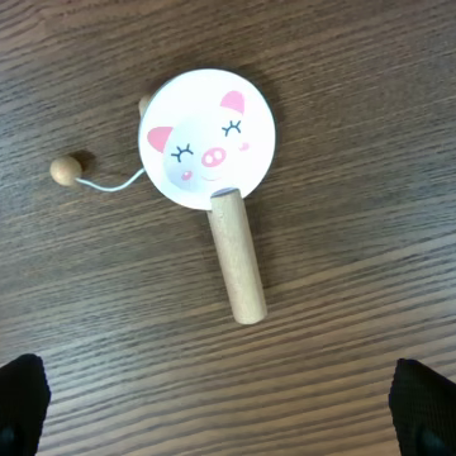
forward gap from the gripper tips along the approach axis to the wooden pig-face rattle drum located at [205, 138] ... 3.0 in.
